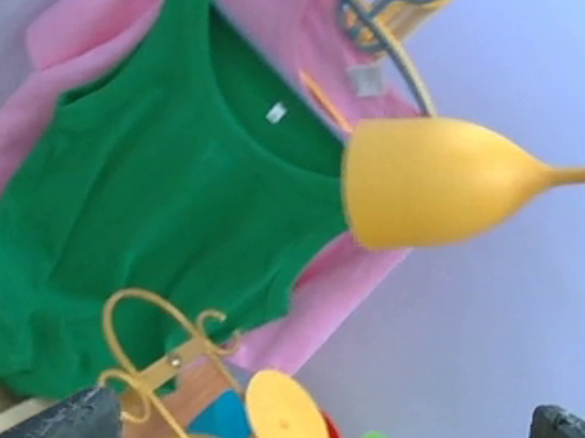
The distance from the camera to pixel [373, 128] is 18.0 inches.
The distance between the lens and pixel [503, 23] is 34.7 inches.
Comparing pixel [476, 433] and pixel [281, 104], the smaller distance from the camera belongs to pixel [281, 104].
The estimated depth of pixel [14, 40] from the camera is 31.5 inches.
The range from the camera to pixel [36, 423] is 4.6 inches.
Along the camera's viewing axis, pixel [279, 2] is 27.9 inches out.
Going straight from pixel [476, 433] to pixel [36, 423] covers 37.2 inches.
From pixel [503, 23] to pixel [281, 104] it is 12.7 inches.
